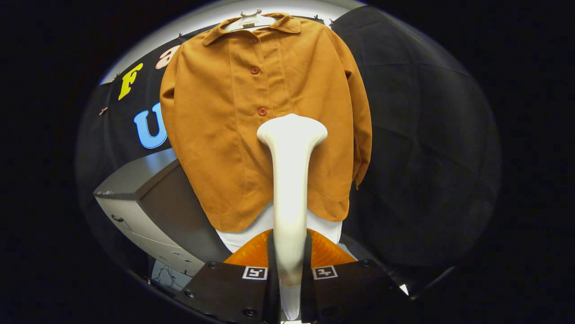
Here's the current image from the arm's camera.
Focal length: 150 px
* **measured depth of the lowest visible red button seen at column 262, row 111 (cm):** 24.2
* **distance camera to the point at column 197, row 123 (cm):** 22.4
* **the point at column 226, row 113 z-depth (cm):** 23.3
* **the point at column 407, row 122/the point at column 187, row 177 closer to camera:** point at column 187, row 177
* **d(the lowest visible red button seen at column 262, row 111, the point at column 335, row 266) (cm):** 26.6
